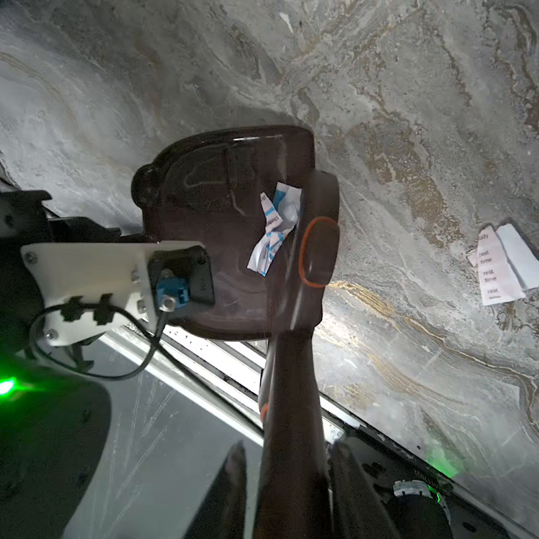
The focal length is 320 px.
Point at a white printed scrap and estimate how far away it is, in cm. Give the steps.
Location: (499, 284)
Edges: (489, 226), (504, 302)
Span in the image = √((504 - 489)² + (302 - 226)²) = 77 px
Physical span ≈ 5.9 cm
Distance = focal length × physical span / span in the image = 320 × 5.9 / 77 = 24.5 cm
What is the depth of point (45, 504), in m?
0.104
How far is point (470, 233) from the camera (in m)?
0.266
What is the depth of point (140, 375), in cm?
35.0
